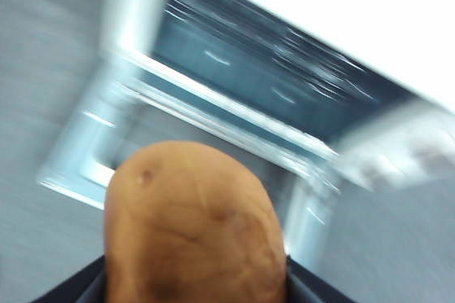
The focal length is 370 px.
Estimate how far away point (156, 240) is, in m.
0.094
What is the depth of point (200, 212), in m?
0.096
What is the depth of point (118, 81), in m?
0.432
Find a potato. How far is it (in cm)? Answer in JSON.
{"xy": [196, 258], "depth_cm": 9.3}
